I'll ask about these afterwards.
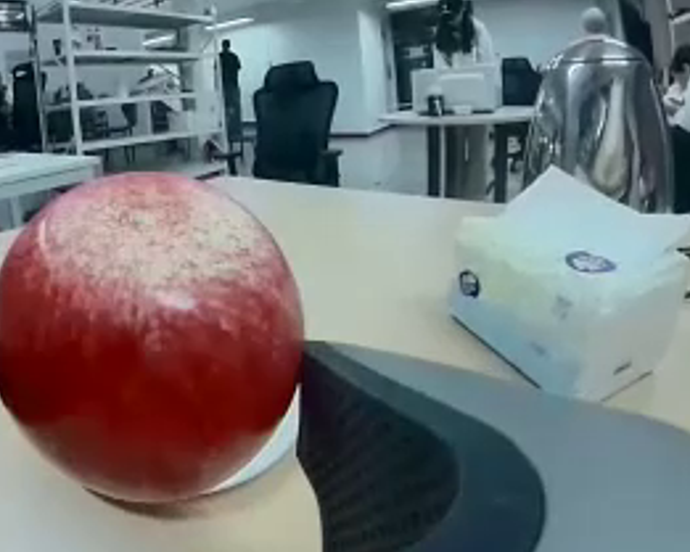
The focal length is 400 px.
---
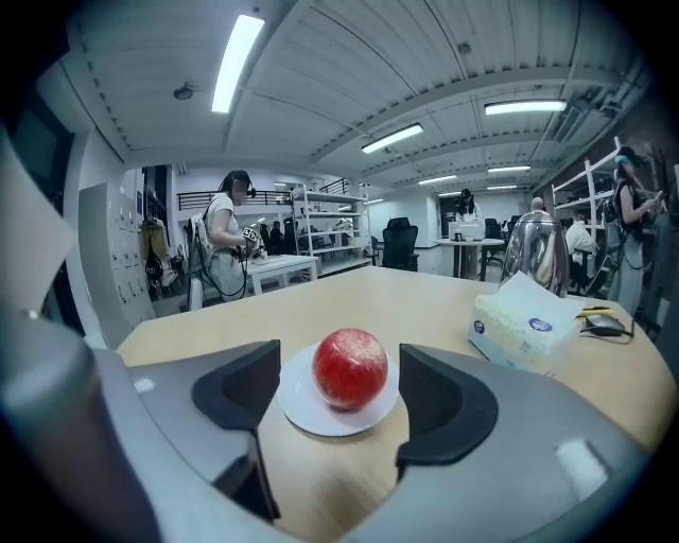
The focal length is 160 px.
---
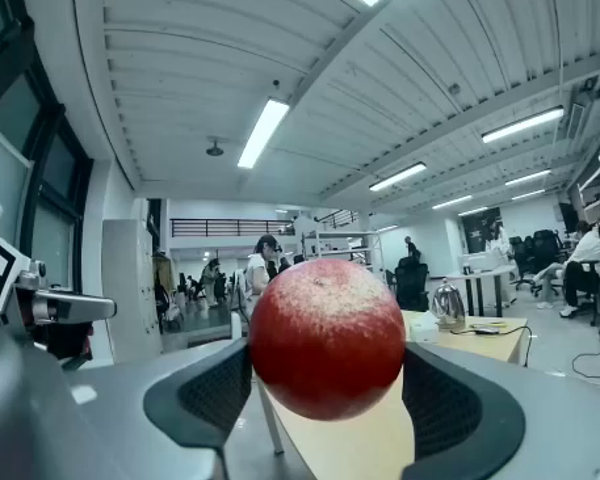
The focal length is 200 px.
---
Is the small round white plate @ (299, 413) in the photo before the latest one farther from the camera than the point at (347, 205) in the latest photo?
no
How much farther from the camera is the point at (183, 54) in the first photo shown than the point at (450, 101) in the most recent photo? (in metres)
1.52
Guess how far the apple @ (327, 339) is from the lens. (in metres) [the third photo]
0.06
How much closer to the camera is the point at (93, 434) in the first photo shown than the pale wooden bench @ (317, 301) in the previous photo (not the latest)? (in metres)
0.38
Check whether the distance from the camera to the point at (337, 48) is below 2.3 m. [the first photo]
no
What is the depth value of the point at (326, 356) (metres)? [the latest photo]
0.06
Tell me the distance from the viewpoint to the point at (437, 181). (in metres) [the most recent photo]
3.84
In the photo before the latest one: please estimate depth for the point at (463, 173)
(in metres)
3.85
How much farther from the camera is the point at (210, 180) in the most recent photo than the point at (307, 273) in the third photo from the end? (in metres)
3.04
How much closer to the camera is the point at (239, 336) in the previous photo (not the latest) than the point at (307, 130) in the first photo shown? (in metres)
1.86
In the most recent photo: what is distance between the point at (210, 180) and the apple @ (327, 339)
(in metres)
3.93
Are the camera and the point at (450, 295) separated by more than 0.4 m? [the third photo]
yes
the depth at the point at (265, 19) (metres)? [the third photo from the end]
4.75
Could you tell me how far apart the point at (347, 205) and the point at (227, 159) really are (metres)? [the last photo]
3.15
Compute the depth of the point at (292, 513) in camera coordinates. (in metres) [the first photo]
0.18
